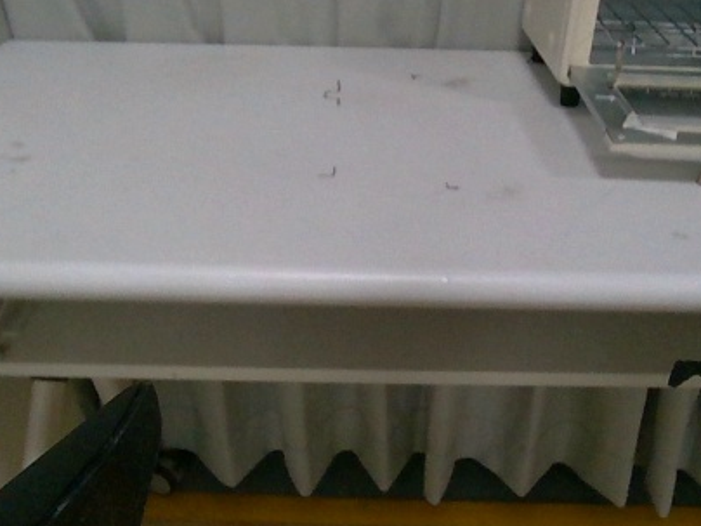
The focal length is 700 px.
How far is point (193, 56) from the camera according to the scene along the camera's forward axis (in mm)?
758

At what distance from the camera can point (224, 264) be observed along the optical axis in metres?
0.420

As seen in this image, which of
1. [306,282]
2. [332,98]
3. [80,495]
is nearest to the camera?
[80,495]

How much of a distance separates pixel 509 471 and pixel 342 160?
61.5 cm

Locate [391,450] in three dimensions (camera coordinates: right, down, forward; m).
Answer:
(0.057, 0.260, 0.971)

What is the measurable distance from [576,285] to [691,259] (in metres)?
0.081

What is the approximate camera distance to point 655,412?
3.018ft

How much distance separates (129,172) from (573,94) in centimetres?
39.2

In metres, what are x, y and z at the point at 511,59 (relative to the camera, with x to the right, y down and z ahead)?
(0.185, -0.234, 0.788)

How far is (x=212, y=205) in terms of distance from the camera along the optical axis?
48.1 cm

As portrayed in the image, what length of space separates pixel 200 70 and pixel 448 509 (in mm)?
683

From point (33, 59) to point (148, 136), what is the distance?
24.9 cm

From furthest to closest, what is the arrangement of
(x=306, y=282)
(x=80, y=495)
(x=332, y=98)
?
(x=332, y=98)
(x=306, y=282)
(x=80, y=495)

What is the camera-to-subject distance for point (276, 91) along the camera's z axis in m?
0.675

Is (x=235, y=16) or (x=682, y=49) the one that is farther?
(x=235, y=16)

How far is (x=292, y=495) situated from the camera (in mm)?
1004

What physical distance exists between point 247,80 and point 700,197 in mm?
433

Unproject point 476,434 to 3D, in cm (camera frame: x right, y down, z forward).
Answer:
(17.4, 23.7, 96.0)

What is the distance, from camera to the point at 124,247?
43.6 cm

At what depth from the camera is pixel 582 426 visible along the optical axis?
942 millimetres

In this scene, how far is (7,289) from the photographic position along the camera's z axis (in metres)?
0.421

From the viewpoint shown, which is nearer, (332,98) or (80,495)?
(80,495)

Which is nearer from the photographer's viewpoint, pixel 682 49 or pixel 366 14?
pixel 682 49
